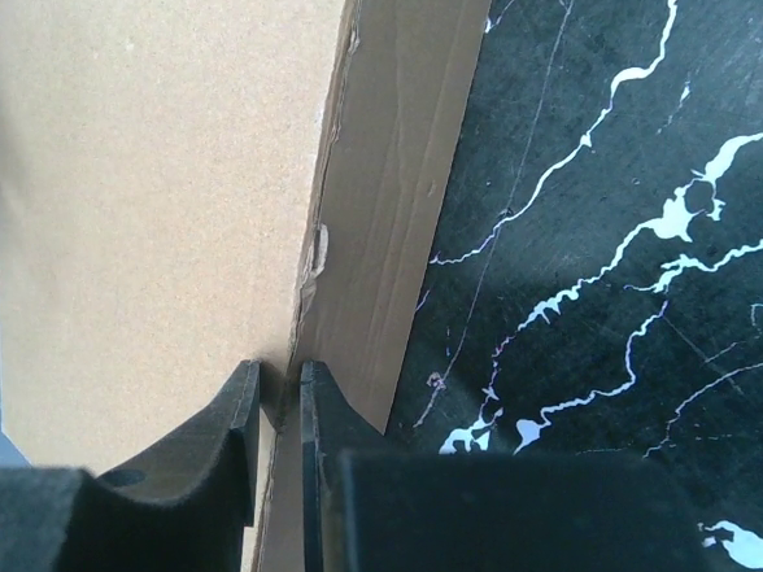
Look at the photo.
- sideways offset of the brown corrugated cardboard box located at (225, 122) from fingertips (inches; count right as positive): -0.5
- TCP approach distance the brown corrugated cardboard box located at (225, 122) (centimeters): 4.4
